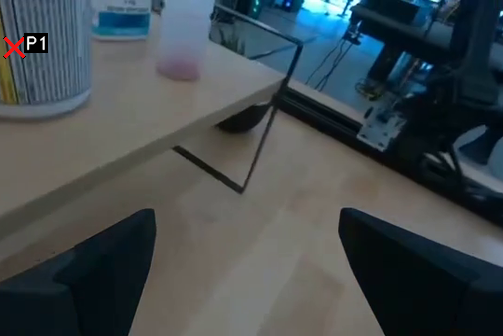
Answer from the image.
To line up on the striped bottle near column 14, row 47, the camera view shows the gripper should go up.
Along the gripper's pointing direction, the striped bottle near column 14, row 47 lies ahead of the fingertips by 0.026 m.
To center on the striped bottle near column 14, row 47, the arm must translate left.
